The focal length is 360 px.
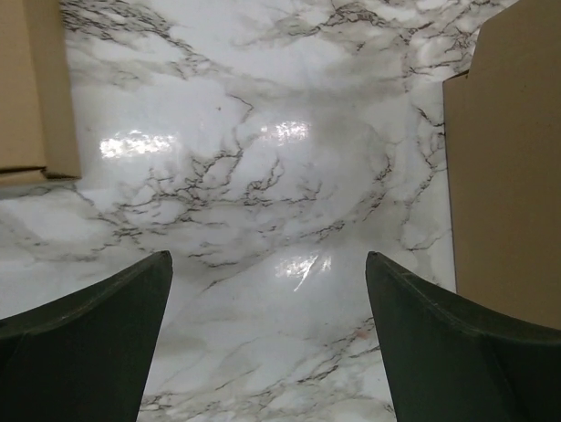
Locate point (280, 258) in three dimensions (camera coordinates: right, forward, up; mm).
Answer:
(0, 230, -30)

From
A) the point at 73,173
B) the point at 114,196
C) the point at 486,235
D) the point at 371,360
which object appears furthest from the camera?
the point at 371,360

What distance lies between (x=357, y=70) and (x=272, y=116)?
6.5 centimetres

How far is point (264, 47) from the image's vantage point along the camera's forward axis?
0.216 m

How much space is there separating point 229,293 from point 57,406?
149 mm

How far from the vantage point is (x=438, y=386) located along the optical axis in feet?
0.266

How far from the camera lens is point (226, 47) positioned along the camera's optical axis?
0.210 meters

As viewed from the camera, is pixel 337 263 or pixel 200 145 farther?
pixel 337 263

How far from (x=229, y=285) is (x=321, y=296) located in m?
0.063

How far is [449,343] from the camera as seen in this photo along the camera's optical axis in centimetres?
7.6

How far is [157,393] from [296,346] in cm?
9.2

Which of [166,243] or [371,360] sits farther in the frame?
[371,360]

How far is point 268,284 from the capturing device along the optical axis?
23.0cm

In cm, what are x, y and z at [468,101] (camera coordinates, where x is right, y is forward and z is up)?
(11.8, 22.3, 6.9)

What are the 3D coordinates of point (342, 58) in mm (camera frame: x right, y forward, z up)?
(40, 230, 97)

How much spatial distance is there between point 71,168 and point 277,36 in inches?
5.47

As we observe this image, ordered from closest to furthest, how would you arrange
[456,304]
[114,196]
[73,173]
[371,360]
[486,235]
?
[456,304], [73,173], [114,196], [486,235], [371,360]

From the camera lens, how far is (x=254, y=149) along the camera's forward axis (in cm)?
22.0

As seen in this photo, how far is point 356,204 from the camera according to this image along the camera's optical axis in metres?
0.241

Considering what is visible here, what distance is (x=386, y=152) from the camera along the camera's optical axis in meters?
0.244

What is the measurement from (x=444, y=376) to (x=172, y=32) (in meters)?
0.209

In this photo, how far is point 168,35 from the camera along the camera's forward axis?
0.201m

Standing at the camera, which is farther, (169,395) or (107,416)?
(169,395)
